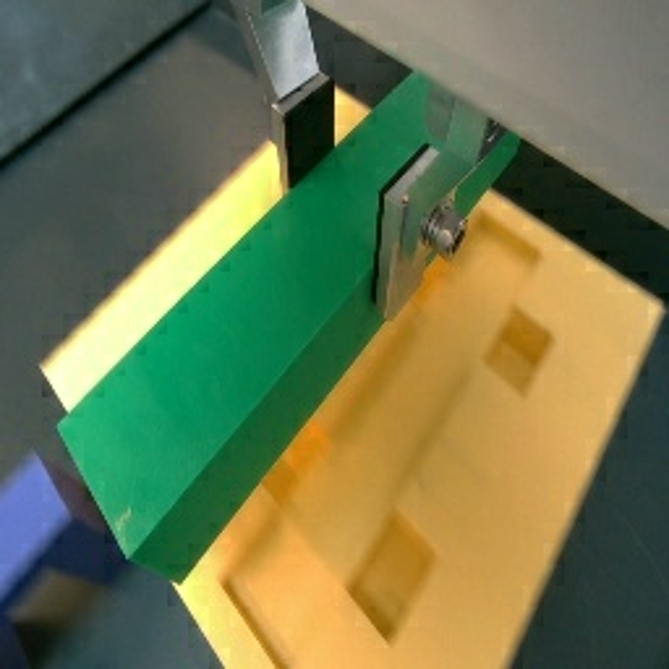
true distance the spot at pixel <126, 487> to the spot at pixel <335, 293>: 7 centimetres
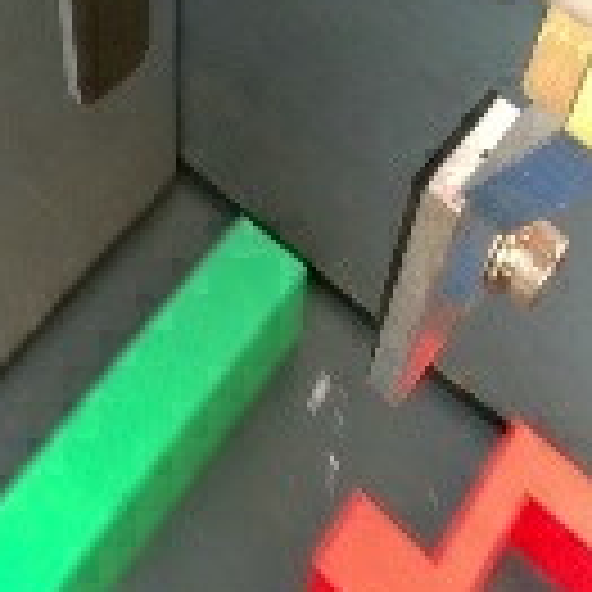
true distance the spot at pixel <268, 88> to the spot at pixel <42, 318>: 14 centimetres
